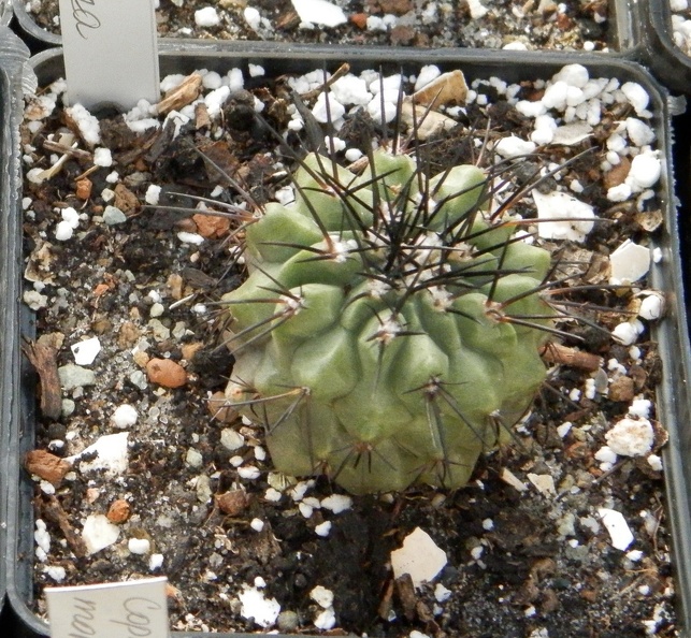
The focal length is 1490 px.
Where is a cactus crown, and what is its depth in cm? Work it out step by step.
Pixel: (385, 323)
Edge pixels: (359, 491), (414, 159)
Apparent span = √((414 − 359)² + (491 − 159)²) = 337 px
True span ≈ 3.4 cm
Depth = focal length × true span / apparent span = 1490 × 3.4 / 337 = 15.0 cm
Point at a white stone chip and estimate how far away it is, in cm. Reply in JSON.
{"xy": [418, 557], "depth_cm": 17.2}
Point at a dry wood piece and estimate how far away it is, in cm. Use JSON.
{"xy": [45, 377], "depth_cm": 17.7}
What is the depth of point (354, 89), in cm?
20.0
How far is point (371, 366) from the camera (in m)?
0.148
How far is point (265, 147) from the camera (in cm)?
19.7
